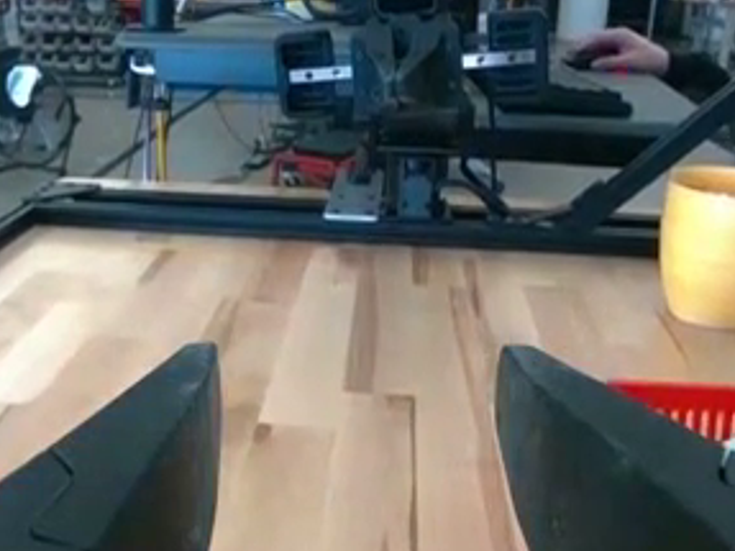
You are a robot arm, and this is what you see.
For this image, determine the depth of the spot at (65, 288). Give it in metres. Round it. 0.50
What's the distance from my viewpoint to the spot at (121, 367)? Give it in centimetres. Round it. 42
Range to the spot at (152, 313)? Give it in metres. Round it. 0.48
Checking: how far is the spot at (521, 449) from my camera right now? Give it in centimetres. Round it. 10
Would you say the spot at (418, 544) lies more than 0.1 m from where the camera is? Yes.
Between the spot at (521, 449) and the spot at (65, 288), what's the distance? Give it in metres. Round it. 0.46
